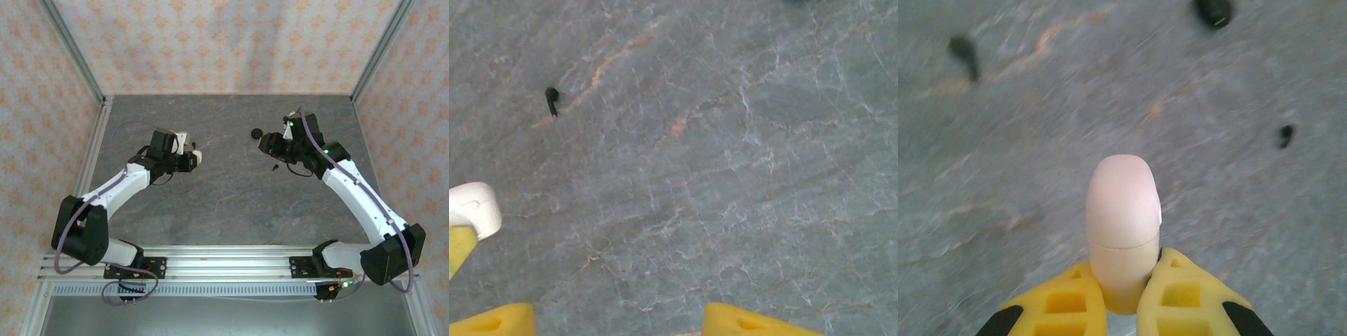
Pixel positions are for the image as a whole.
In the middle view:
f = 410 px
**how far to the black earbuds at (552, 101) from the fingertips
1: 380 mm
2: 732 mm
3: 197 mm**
1: 380 mm

